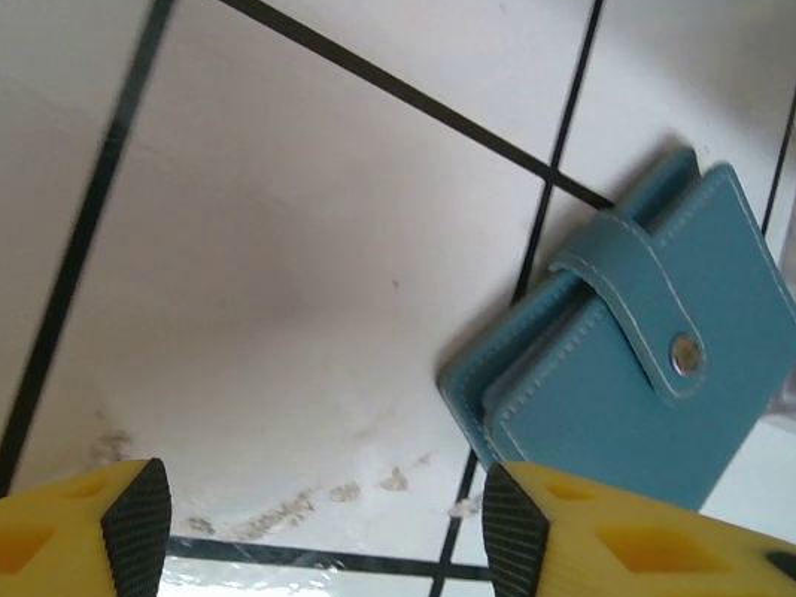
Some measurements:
the strap seen at (x=635, y=303) left-right relation to gripper = Right
range to the metal snap seen at (x=689, y=351) from gripper tips = 0.106 m
the strap seen at (x=635, y=303) along-axis offset from the fingertips = 0.052 m
